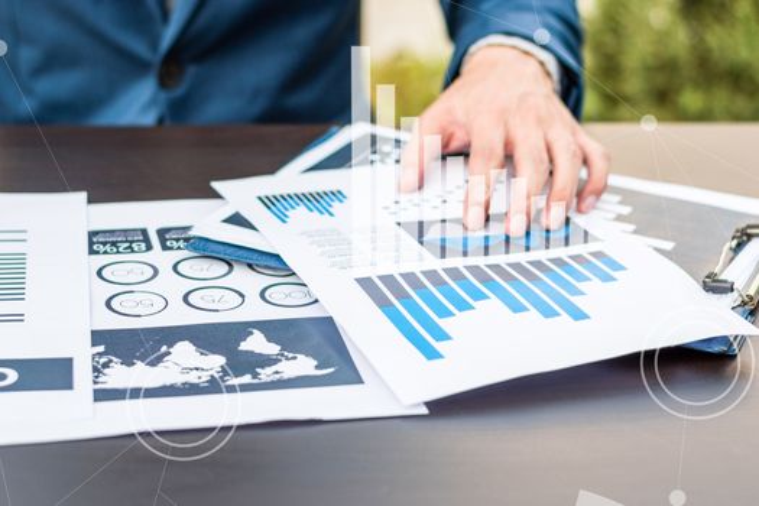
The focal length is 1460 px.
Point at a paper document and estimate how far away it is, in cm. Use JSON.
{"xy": [308, 162], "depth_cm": 107.3}
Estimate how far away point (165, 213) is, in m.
0.960
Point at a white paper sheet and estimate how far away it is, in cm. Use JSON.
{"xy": [479, 292], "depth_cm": 82.0}
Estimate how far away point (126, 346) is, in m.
0.764
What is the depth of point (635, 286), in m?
0.835
